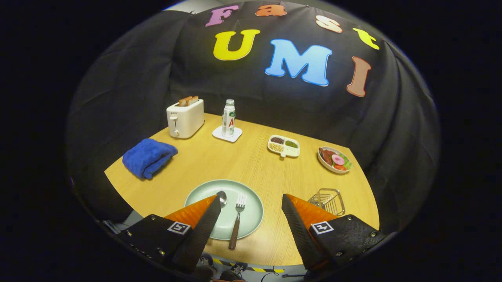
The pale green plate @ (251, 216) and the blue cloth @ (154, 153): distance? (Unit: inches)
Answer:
Roughly 11.4 in.
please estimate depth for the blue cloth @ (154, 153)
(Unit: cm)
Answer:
The camera is 25.4 cm from the blue cloth @ (154, 153).
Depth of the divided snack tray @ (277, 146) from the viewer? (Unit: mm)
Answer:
Looks like 494 mm.
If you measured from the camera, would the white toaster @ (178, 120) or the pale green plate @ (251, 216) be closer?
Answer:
Looks like the pale green plate.
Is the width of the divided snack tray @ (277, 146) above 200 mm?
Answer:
no
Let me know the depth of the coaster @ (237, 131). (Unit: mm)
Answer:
Its depth is about 549 mm.
